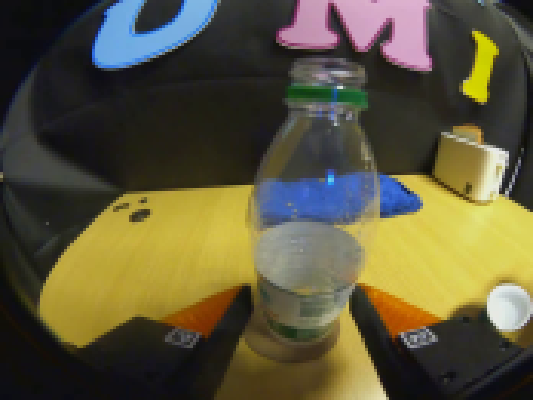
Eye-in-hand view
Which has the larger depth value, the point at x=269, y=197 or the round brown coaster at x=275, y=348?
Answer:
round brown coaster at x=275, y=348
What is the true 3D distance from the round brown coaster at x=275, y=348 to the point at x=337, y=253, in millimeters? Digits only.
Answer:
149
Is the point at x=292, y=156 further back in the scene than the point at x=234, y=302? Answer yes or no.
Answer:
no
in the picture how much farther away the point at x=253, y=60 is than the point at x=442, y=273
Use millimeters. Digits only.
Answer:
108
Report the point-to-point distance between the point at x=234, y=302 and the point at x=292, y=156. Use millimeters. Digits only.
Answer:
111
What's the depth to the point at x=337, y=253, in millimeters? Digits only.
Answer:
84
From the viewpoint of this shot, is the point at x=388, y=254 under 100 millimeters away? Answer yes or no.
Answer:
no
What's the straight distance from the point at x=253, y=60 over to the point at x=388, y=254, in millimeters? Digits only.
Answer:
421
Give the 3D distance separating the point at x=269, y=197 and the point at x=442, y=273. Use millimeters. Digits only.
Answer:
274
